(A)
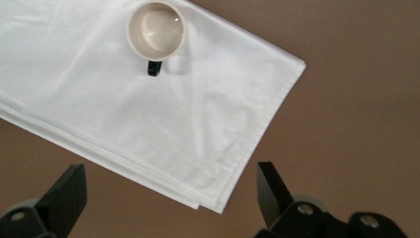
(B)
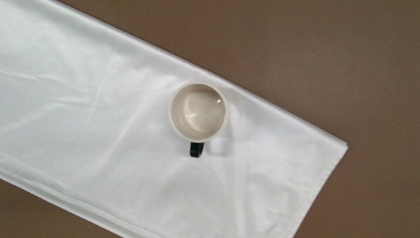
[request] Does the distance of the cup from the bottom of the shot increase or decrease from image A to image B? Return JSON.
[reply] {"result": "decrease"}
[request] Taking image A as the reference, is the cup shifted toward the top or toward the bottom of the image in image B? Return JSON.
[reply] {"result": "toward the bottom"}
